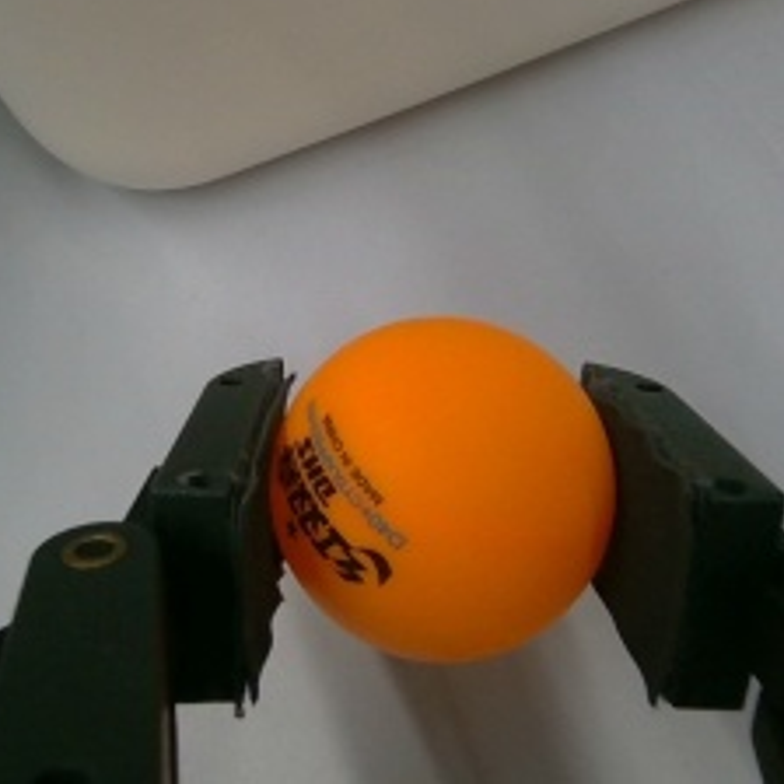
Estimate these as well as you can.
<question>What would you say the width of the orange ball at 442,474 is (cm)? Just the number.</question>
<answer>3.2</answer>
